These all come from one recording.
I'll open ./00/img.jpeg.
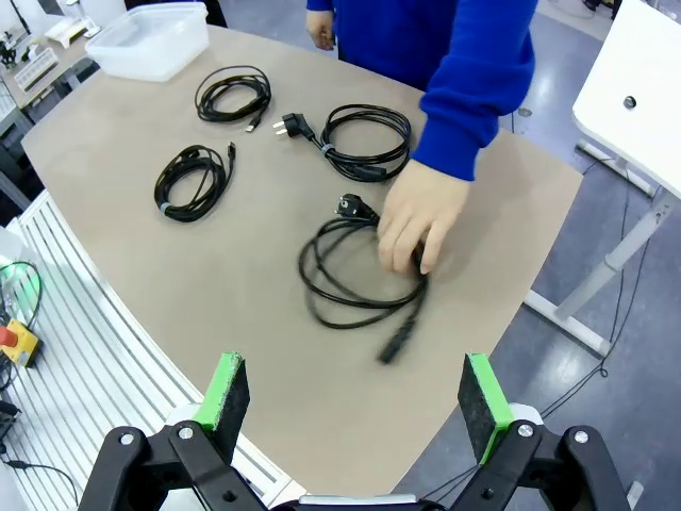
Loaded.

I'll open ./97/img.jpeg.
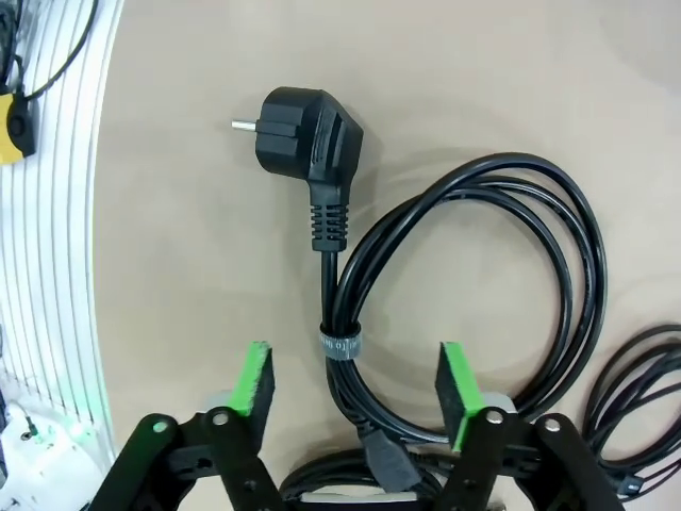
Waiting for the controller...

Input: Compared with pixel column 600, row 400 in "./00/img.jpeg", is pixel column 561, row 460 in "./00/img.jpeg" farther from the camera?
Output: no
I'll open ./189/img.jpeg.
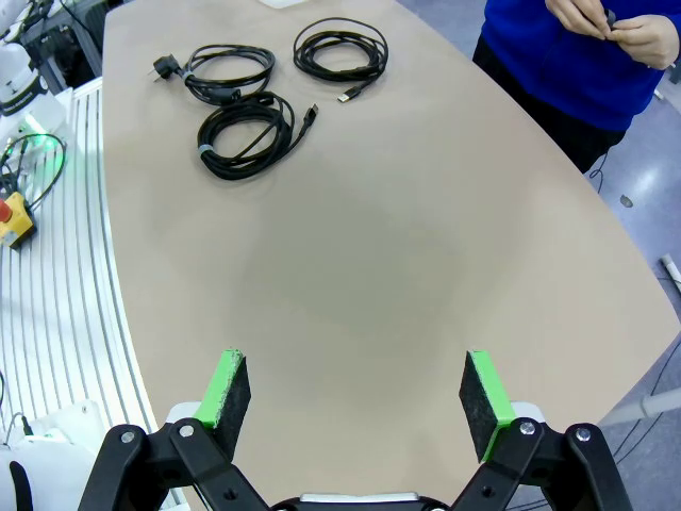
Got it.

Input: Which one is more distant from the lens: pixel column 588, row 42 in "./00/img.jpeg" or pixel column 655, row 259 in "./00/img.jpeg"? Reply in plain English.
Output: It's pixel column 588, row 42 in "./00/img.jpeg".
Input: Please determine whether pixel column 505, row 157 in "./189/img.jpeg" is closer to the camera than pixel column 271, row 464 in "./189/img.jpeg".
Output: no
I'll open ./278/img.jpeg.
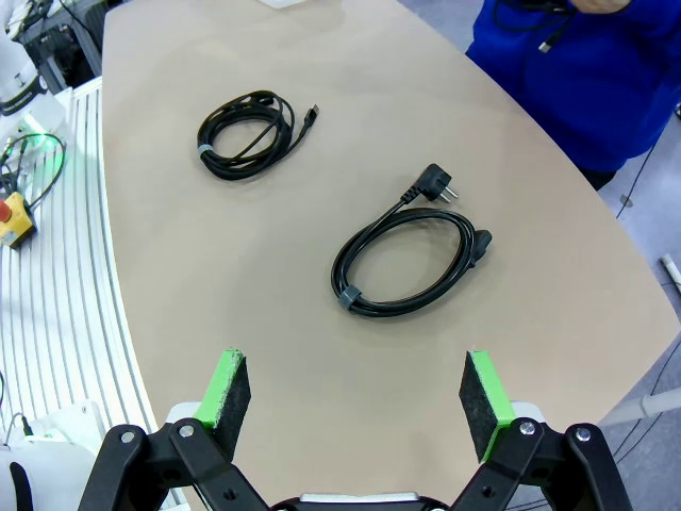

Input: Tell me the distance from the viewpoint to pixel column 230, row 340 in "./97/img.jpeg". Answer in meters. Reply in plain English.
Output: Estimated at 0.21 metres.
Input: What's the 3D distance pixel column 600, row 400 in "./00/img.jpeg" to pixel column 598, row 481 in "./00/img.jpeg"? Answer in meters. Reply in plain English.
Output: It's about 1.44 metres.
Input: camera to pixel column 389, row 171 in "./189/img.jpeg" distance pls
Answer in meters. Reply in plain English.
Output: Pixel column 389, row 171 in "./189/img.jpeg" sits about 0.45 metres away.
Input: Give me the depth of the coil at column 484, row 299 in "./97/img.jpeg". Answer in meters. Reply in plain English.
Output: Looks like 0.19 metres.
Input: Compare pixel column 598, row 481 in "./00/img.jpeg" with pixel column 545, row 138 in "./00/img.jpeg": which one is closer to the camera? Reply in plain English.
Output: That's pixel column 598, row 481 in "./00/img.jpeg".
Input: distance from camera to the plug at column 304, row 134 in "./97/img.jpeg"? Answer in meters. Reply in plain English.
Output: It's roughly 0.14 metres from the lens.
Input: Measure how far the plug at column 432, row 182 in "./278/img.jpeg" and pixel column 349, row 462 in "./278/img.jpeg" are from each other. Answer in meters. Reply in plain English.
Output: Best guess: 0.29 metres.
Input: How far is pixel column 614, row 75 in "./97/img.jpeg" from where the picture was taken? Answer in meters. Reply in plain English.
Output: I'd estimate 0.14 metres.
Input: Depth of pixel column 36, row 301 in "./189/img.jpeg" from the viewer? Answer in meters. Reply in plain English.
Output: Somewhere near 0.52 metres.
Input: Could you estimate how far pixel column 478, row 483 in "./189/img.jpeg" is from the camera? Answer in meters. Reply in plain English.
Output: Approximately 0.07 metres.
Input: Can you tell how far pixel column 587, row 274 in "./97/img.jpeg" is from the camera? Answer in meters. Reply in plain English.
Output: I'd estimate 0.17 metres.
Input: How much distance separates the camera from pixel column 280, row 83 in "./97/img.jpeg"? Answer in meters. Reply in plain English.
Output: It's about 0.16 metres away.
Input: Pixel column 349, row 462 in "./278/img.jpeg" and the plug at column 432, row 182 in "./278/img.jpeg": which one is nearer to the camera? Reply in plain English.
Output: Looks like pixel column 349, row 462 in "./278/img.jpeg".
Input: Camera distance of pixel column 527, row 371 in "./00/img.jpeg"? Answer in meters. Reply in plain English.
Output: Its depth is about 1.21 metres.
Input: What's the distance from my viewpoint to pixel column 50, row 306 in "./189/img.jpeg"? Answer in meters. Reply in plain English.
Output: Pixel column 50, row 306 in "./189/img.jpeg" sits about 0.52 metres away.
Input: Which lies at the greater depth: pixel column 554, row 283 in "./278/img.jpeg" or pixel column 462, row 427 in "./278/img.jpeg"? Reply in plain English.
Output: That's pixel column 554, row 283 in "./278/img.jpeg".
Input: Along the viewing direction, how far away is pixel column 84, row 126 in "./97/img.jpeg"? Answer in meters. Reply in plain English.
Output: Depth: 0.33 metres.
